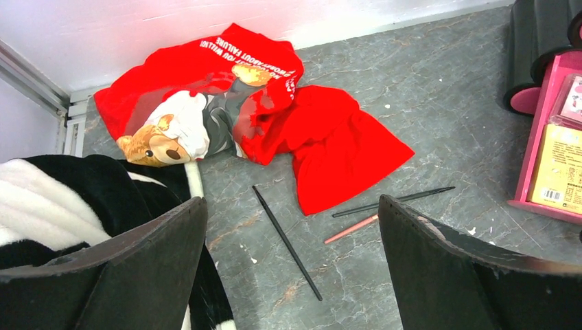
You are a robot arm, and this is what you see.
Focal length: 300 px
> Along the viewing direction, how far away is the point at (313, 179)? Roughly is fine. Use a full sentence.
The camera sees the point at (313, 179) at a depth of 395 mm.
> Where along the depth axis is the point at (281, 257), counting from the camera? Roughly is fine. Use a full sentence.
Looking through the camera, the point at (281, 257) is about 361 mm away.
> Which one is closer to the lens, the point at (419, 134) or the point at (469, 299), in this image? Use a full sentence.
Weighing the point at (419, 134) against the point at (469, 299) for camera distance, the nearer is the point at (469, 299).
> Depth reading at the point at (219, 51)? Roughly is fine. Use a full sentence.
The camera is separated from the point at (219, 51) by 427 mm.
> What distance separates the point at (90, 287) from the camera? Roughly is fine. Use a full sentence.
From the viewpoint of this photo, the point at (90, 287) is 64 mm away.
